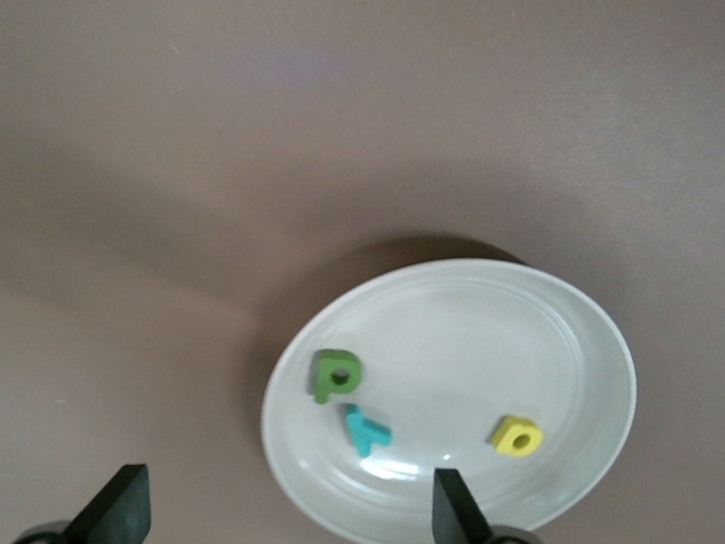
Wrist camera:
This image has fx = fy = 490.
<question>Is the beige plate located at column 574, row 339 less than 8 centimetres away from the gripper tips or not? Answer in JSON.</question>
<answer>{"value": false}</answer>
